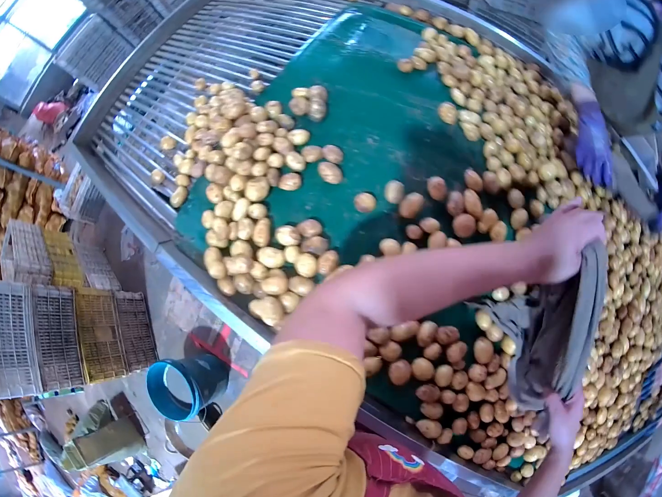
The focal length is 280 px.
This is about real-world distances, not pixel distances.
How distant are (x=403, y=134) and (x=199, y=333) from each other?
1382 millimetres

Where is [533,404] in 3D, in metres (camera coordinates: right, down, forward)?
(0.344, 0.254, 0.318)

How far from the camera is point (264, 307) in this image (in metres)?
0.476

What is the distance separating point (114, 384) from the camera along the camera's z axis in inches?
58.15

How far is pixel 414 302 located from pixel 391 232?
0.897 ft

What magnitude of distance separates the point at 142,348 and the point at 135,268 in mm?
593

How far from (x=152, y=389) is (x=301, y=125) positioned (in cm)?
132.6

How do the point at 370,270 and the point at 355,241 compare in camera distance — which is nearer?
the point at 370,270

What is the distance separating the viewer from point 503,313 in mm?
447

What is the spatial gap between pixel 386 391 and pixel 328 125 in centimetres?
57.0

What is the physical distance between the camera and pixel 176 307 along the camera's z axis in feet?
4.668

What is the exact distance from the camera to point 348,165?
0.556 metres

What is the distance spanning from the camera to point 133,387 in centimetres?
144.0

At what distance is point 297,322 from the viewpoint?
0.872 feet

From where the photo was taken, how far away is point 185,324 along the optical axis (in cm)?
135.9

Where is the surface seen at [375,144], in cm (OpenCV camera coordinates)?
(9.7, -22.0, 55.9)

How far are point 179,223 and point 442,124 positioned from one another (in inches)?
25.27

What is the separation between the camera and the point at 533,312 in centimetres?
42.5

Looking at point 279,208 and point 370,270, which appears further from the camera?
point 279,208

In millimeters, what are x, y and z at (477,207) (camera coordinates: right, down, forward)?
(286, -81, 488)
